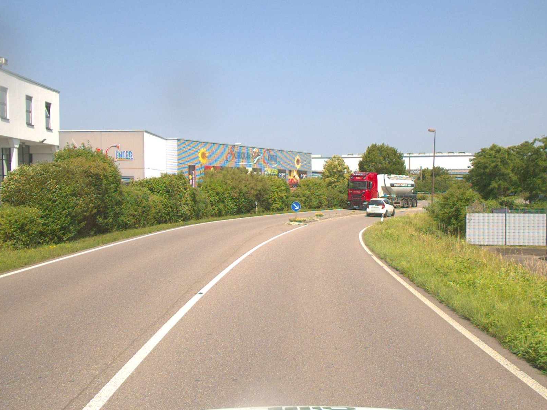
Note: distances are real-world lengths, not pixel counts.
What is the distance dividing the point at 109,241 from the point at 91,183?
2314 mm

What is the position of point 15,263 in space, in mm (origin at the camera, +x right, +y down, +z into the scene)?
(-5567, 1197, 12025)

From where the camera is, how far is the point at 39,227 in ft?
50.7

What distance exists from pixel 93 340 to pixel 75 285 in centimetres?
397

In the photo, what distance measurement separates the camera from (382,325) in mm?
7084

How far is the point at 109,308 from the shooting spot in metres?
7.79

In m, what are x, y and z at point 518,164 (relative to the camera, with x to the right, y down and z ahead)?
(27.12, -4.32, 60.59)

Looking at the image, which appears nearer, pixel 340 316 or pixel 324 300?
pixel 340 316

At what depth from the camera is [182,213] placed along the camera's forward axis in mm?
31205

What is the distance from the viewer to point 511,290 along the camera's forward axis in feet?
27.1

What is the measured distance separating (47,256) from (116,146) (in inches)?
1421

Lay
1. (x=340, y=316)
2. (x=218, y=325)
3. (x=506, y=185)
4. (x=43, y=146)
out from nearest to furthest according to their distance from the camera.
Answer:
(x=218, y=325), (x=340, y=316), (x=43, y=146), (x=506, y=185)

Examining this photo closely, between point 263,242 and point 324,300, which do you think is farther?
point 263,242

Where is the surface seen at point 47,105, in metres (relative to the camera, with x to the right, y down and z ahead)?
(-18.90, -7.93, 46.50)

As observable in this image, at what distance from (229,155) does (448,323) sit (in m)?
57.3

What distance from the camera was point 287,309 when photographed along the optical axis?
8020 mm

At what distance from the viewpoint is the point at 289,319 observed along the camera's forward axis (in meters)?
7.19

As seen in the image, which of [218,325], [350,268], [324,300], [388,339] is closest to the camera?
[388,339]

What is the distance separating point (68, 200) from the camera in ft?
57.4

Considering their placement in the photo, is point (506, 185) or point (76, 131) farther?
point (506, 185)

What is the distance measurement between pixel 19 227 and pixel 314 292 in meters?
9.04

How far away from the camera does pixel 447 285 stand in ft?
31.1

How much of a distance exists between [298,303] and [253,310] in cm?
94
